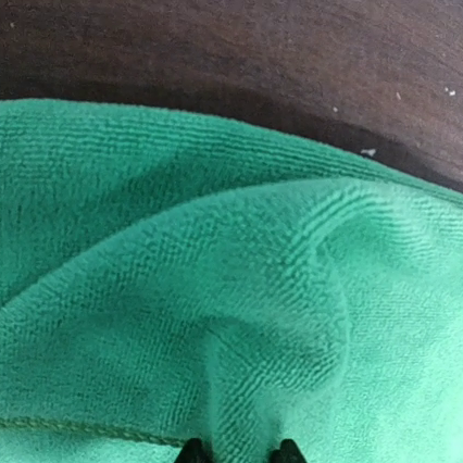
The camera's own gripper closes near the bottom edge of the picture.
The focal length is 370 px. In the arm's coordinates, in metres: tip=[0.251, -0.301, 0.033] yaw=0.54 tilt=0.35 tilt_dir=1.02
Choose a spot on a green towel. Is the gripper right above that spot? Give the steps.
Green towel: pixel (165, 277)
Spot straight below the gripper: (240, 455)
Error right in the picture ≈ -0.015 m
Error up in the picture ≈ 0.052 m
Picture right, in the arm's axes = (cos(yaw), sin(yaw)) = (cos(0.54), sin(0.54)) = (0.858, 0.514)
Picture up, in the arm's axes = (-sin(yaw), cos(yaw)) = (-0.514, 0.858)
Move = error right × picture right + error up × picture up = -0.015 × (0.858, 0.514) + 0.052 × (-0.514, 0.858) = (-0.040, 0.037) m
Target = tip + move = (0.251, -0.301) + (-0.040, 0.037) = (0.211, -0.264) m
Distance to move = √((-0.040)² + 0.037²) = 0.054 m
Lined up (within 0.02 m)? 0.054 ≥ 0.02, so no
